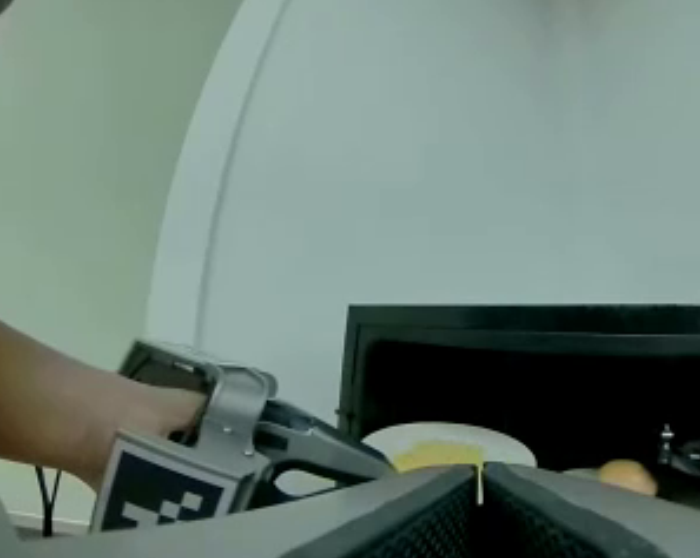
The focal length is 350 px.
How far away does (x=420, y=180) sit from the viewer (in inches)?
35.90

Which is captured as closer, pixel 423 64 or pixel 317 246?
pixel 317 246

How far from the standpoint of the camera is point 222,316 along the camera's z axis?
29.05 inches

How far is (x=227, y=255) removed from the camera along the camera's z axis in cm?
76.0

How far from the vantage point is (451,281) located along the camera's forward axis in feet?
2.904

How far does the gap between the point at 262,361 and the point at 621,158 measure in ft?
3.593

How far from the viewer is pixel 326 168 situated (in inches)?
33.55

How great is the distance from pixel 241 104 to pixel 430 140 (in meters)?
0.484

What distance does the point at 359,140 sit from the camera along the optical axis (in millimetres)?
887

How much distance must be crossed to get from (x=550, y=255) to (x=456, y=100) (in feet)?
1.880

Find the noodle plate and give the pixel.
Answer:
(448, 448)

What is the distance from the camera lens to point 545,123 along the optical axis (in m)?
1.090

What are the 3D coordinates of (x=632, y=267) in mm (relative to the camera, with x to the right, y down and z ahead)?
(745, -37, 751)

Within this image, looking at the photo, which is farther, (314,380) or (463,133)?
(463,133)

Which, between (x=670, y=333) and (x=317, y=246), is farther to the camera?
(x=317, y=246)

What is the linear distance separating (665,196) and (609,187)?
19.8cm

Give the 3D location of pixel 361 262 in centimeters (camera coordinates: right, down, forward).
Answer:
(2.6, -3.8, 83.5)

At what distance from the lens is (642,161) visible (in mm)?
747
